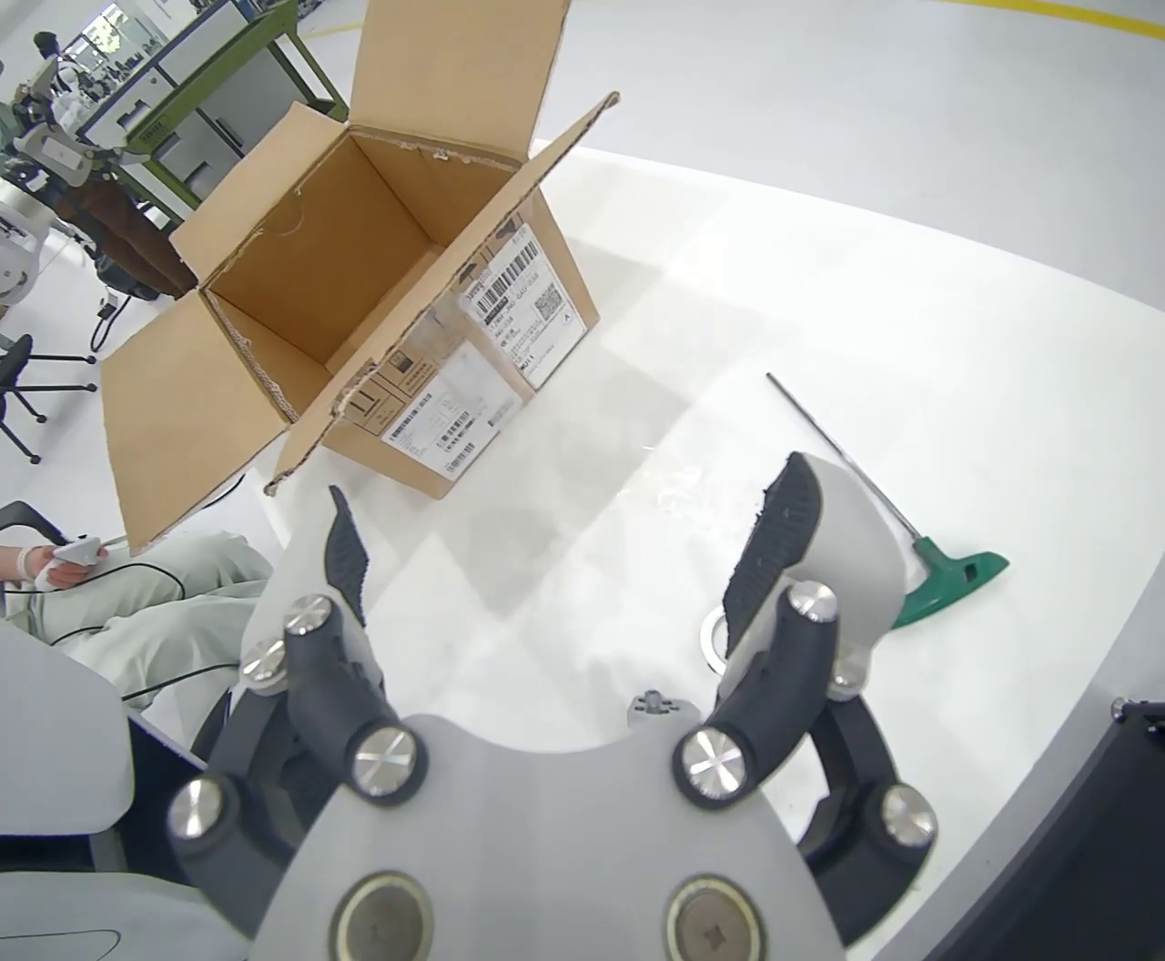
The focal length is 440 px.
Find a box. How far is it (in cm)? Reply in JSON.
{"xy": [366, 315], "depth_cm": 55.7}
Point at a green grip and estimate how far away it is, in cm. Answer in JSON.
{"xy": [952, 579], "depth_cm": 22.9}
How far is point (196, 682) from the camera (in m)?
0.673
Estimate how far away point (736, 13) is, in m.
1.728
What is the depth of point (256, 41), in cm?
127.4
